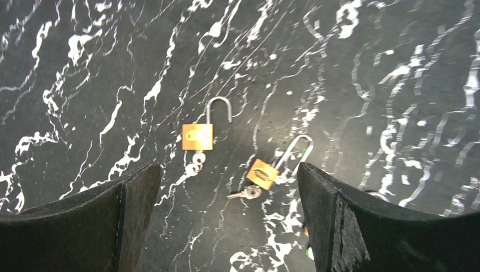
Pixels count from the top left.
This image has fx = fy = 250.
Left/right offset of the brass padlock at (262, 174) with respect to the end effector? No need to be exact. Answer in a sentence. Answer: Compared with the fingertips, the brass padlock at (262, 174) sits off to the side by 3 centimeters to the right.
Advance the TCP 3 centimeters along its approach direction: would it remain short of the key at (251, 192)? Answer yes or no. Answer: Yes
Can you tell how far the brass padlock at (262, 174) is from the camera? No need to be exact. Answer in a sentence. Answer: The brass padlock at (262, 174) is at a depth of 28 centimeters.
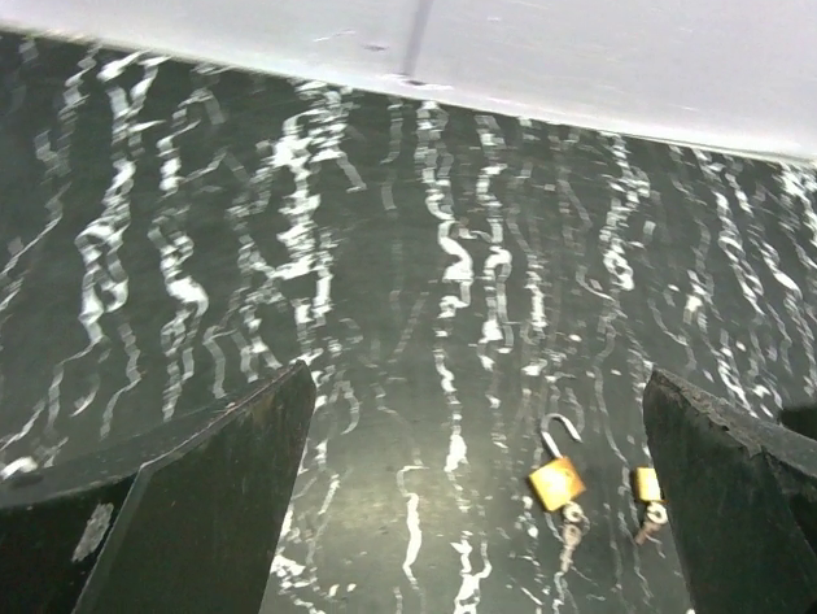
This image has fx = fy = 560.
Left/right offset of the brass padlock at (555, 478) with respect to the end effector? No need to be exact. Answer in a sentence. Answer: Compared with the fingertips, the brass padlock at (555, 478) sits off to the side by 6 centimeters to the right.
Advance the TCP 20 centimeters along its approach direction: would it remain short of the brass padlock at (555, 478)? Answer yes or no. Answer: No
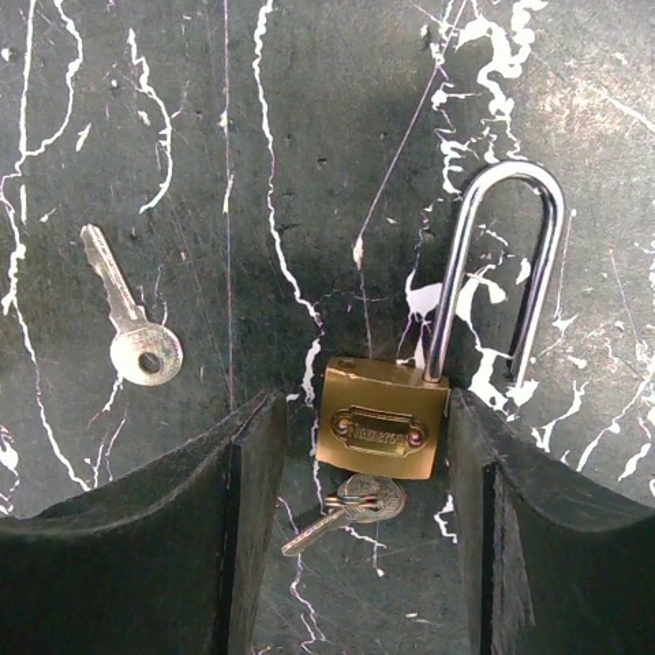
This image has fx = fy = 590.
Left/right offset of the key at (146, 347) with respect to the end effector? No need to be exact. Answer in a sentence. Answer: Compared with the fingertips, the key at (146, 347) sits off to the side by 6 centimeters to the left.
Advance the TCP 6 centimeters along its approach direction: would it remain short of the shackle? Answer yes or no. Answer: No
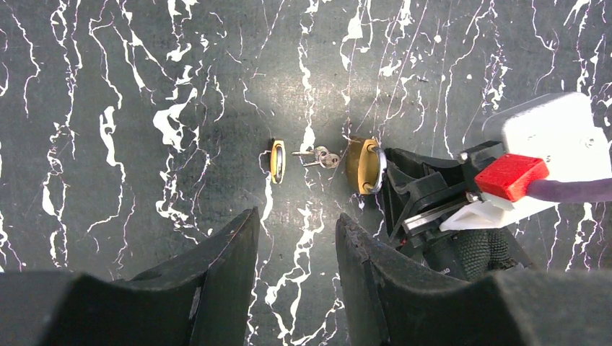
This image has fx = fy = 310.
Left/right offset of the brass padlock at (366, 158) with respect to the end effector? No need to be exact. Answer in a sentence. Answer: Compared with the fingertips, the brass padlock at (366, 158) sits off to the side by 6 centimeters to the right.
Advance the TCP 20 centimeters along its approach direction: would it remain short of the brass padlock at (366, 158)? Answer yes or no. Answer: No
